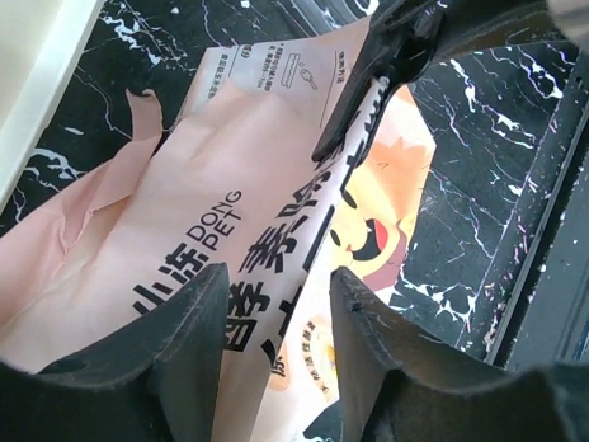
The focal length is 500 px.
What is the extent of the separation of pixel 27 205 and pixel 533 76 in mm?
401

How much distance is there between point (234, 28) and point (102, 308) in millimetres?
226

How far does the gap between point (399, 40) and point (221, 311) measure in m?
0.126

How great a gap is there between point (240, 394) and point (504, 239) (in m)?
0.314

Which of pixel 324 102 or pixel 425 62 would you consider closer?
pixel 425 62

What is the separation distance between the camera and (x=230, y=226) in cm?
18.6

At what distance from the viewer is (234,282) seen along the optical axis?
0.534ft

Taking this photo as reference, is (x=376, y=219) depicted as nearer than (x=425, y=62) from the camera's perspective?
No

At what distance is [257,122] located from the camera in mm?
217

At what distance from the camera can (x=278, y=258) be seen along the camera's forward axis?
6.12 inches

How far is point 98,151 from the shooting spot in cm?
28.5

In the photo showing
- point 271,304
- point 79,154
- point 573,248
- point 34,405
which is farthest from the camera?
point 573,248

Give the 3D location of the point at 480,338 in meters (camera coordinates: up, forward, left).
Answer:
(-0.088, 0.376, -0.140)

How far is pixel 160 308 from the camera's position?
4.17 inches

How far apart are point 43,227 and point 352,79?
0.134m

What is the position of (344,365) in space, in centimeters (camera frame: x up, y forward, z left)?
(-3.4, 11.7, -1.2)

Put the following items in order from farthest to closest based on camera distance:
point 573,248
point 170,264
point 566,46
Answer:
1. point 566,46
2. point 573,248
3. point 170,264

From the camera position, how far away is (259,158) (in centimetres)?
20.7

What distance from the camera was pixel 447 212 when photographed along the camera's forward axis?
371 mm

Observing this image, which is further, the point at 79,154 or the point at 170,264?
the point at 79,154

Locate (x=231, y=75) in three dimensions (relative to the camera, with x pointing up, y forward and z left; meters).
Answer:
(0.071, 0.242, 0.031)

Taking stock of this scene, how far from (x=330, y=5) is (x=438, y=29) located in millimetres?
193

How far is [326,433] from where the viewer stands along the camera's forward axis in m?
0.314
